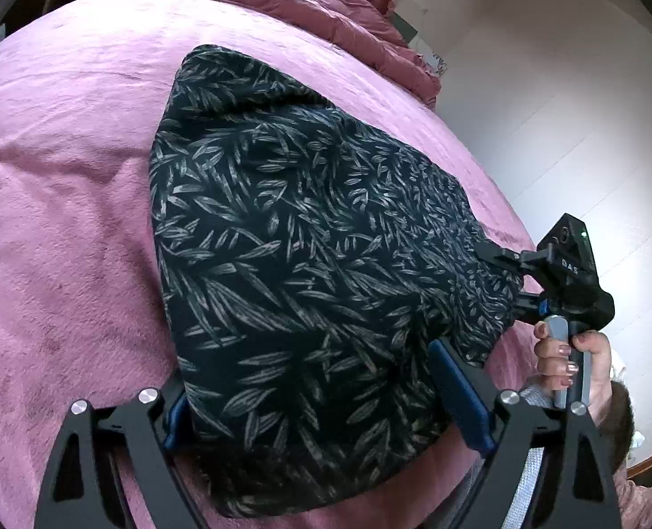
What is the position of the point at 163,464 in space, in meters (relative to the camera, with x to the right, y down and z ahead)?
(-0.037, 0.045, 0.042)

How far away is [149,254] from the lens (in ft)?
0.33

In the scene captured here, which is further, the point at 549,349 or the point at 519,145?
the point at 519,145

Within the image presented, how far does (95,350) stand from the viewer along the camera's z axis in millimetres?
69

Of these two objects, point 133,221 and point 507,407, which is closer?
point 507,407

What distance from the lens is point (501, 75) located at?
1551mm

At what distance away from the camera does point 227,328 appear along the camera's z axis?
0.08 m

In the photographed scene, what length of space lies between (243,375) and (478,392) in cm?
7.7

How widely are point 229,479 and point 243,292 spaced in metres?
0.07

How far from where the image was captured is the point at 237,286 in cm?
8.8

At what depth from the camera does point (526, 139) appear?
4.927 feet

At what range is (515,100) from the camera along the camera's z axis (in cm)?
151.3

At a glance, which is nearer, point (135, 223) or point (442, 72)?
point (135, 223)

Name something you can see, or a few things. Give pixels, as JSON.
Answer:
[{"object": "white wall", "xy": [573, 103]}, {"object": "bunched pink duvet", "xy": [337, 10]}, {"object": "pants", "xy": [309, 255]}, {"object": "pink fleece blanket", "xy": [60, 237]}]

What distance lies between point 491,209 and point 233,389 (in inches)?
28.00

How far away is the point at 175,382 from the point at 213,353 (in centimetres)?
2.0

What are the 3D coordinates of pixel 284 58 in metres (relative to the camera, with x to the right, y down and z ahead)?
(-0.065, -0.323, 0.338)

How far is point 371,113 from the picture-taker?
0.39m
